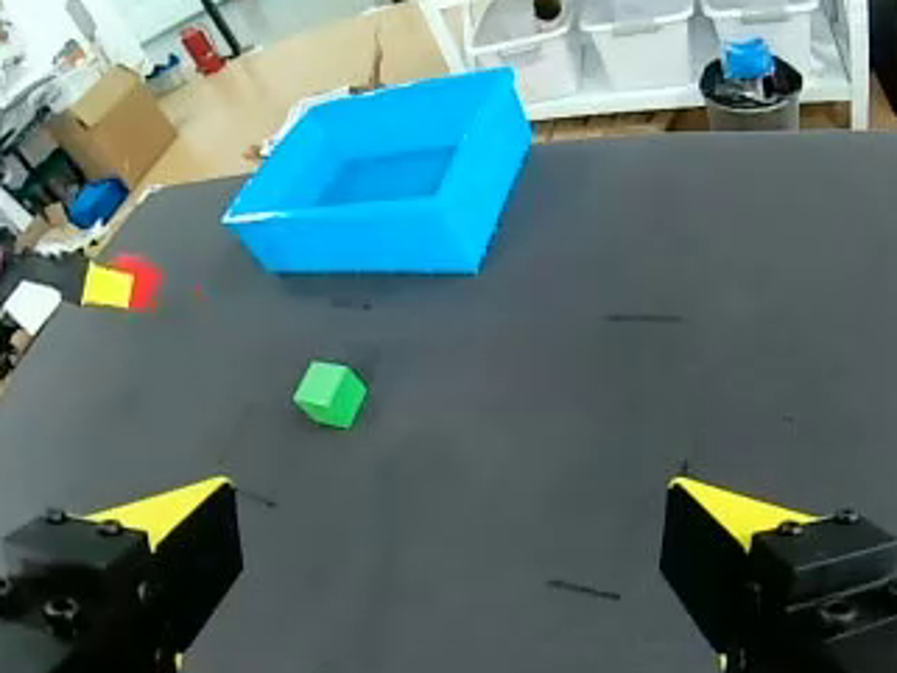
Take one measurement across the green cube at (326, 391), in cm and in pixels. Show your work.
Real size ~ 4.5 cm
Edge pixels: (300, 378), (362, 410)
Size in the image = sqrt((362 - 300)**2 + (410 - 378)**2) = 70 px
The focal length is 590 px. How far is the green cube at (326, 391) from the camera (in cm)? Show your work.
Depth = focal length * real size / size in the image = 590 * 4.5 / 70 = 37.9 cm
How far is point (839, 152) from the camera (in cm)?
36.2
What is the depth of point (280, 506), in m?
0.340
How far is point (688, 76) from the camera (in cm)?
142.4
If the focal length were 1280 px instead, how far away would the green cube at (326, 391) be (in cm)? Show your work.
Depth = focal length * real size / size in the image = 1280 * 4.5 / 70 = 82.3 cm
